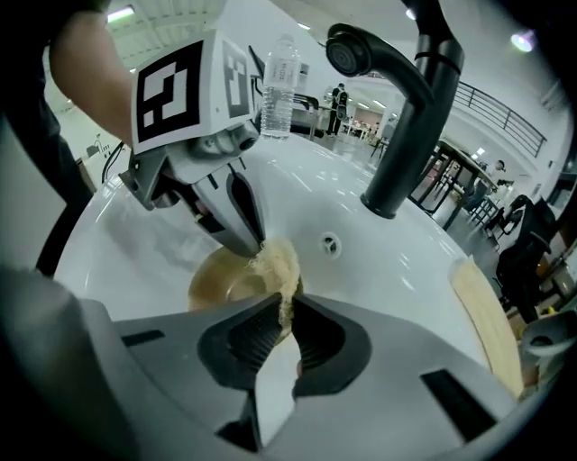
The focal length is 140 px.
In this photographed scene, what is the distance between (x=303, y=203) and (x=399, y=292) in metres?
0.124

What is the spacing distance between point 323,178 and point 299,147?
116mm

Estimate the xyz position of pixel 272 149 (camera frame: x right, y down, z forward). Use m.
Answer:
(-0.030, -0.137, 0.225)

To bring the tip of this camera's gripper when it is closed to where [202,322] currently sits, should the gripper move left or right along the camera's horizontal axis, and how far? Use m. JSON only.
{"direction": "left", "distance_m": 0.039}

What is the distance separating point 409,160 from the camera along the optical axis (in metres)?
0.084

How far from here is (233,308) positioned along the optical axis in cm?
7.3

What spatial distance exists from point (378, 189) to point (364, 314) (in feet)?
0.358

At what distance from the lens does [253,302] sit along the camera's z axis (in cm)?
8.6

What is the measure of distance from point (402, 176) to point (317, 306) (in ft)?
0.408

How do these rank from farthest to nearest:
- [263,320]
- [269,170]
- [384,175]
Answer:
[269,170] → [384,175] → [263,320]

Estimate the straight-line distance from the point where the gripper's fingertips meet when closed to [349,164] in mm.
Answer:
202

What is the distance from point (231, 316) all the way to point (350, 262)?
9.7cm

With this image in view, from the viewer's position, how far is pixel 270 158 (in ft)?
0.662

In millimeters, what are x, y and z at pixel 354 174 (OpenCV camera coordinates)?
(91, -72, 172)

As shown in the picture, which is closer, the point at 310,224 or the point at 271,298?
the point at 271,298

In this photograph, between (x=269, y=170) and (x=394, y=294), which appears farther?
(x=269, y=170)

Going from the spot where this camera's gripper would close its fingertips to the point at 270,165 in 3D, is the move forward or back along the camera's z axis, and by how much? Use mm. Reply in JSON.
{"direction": "forward", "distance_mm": 86}

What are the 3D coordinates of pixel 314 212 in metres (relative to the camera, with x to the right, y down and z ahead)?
(0.026, -0.014, 0.141)

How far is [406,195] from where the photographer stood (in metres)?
0.104

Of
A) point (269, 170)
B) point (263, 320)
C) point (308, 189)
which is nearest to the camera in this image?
point (263, 320)

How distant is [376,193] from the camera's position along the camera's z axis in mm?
118

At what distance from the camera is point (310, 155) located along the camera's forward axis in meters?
0.209

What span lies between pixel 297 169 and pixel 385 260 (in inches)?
5.91

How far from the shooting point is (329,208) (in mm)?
134

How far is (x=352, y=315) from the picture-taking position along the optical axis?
0.210 feet

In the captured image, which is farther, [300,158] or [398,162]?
[300,158]

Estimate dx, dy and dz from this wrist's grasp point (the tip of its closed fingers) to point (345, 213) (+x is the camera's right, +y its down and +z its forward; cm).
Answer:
(6.2, -6.5, 1.9)
